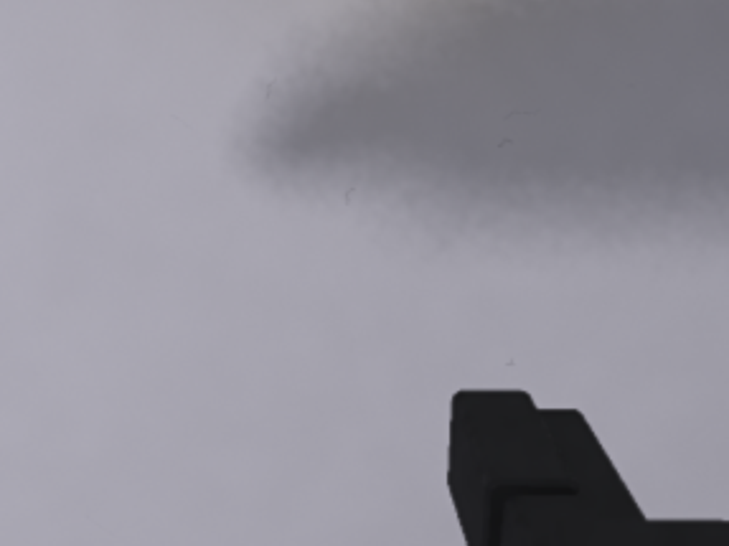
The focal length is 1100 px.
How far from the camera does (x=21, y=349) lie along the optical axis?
22.6 centimetres

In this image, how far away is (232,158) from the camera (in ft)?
0.703

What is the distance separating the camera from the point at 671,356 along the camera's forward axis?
236 mm

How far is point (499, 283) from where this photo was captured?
228 millimetres
